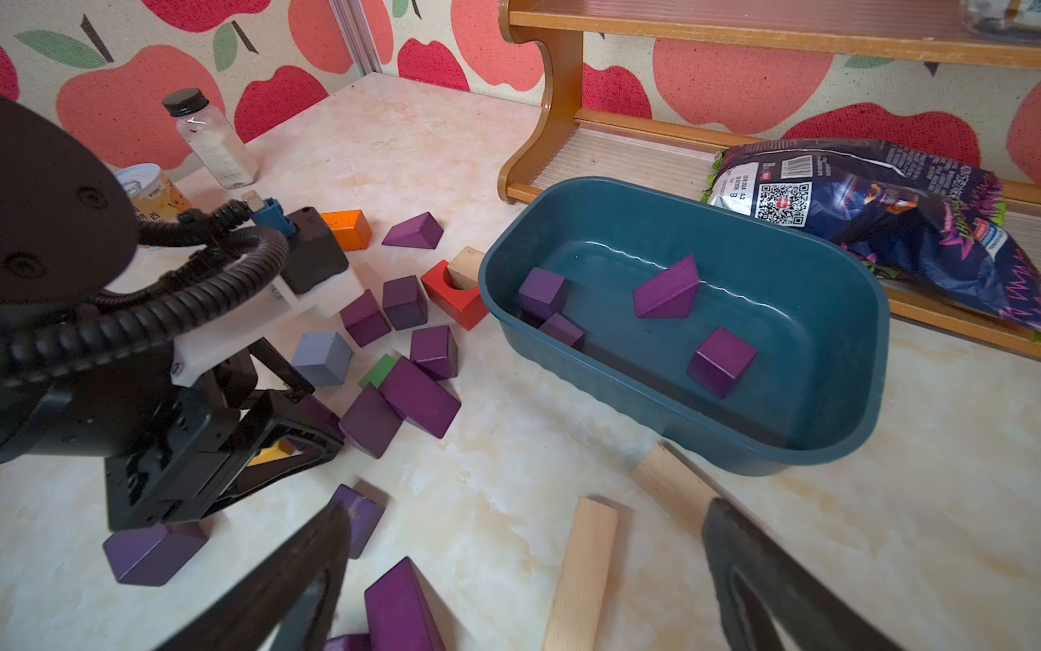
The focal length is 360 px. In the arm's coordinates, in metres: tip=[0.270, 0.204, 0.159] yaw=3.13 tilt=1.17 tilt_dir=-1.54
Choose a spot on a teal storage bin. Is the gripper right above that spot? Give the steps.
Teal storage bin: at (786, 290)
Going straight down, the gripper lands at: (549, 589)
Gap right in the image ≈ 0.190 m
Gap up in the image ≈ 0.172 m
Image right, in the arm's axes = (cos(yaw), sin(yaw)) = (cos(3.13), sin(3.13)) = (-1.000, 0.012)
Image up, in the arm's axes = (-sin(yaw), cos(yaw)) = (-0.012, -1.000)
Move = gap right · image right + gap up · image up = 0.190 · (-1.000, 0.012) + 0.172 · (-0.012, -1.000) = (-0.192, -0.170) m
Target = tip + move = (0.270, 0.204) + (-0.192, -0.170) = (0.078, 0.034) m
Length of the move = √((-0.192)² + (-0.170)²) = 0.256 m
Lined up (within 0.02 m)? 0.256 ≥ 0.02, so no
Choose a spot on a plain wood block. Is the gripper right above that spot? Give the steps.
Plain wood block: at (572, 625)
Going straight down, the gripper lands at: (549, 589)
Gap right in the image ≈ 0.012 m
Gap up in the image ≈ -0.015 m
Image right, in the arm's axes = (cos(yaw), sin(yaw)) = (cos(3.13), sin(3.13)) = (-1.000, 0.012)
Image up, in the arm's axes = (-sin(yaw), cos(yaw)) = (-0.012, -1.000)
Move = gap right · image right + gap up · image up = 0.012 · (-1.000, 0.012) + (-0.015) · (-0.012, -1.000) = (-0.012, 0.015) m
Target = tip + move = (0.270, 0.204) + (-0.012, 0.015) = (0.258, 0.219) m
Length of the move = √((-0.012)² + 0.015²) = 0.019 m
Lined up (within 0.02 m)? 0.019 < 0.02, so yes
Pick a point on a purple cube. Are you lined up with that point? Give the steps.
Purple cube: at (724, 356)
Going straight down, the gripper lands at: (549, 589)
Gap right in the image ≈ 0.124 m
Gap up in the image ≈ 0.116 m
Image right, in the arm's axes = (cos(yaw), sin(yaw)) = (cos(3.13), sin(3.13)) = (-1.000, 0.012)
Image up, in the arm's axes = (-sin(yaw), cos(yaw)) = (-0.012, -1.000)
Move = gap right · image right + gap up · image up = 0.124 · (-1.000, 0.012) + 0.116 · (-0.012, -1.000) = (-0.125, -0.115) m
Target = tip + move = (0.270, 0.204) + (-0.125, -0.115) = (0.145, 0.089) m
Length of the move = √((-0.125)² + (-0.115)²) = 0.170 m
Lined up (within 0.02 m)? 0.170 ≥ 0.02, so no
